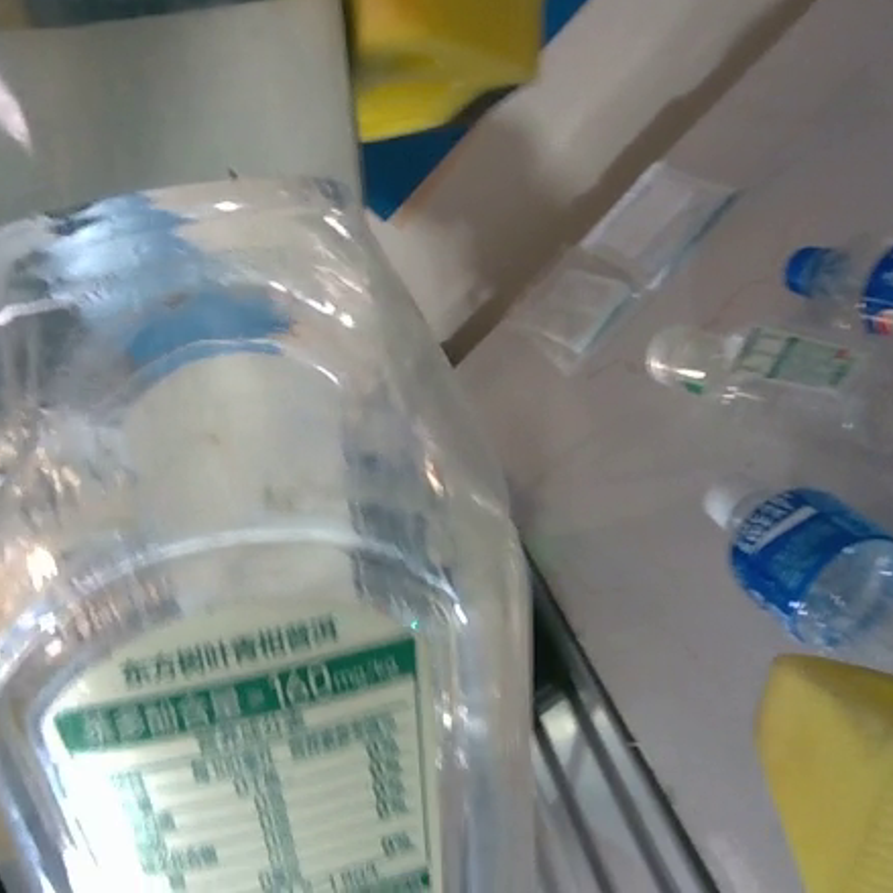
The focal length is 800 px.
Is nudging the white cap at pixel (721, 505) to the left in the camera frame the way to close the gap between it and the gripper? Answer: Yes
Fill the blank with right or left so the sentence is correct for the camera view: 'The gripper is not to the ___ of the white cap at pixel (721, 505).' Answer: Right
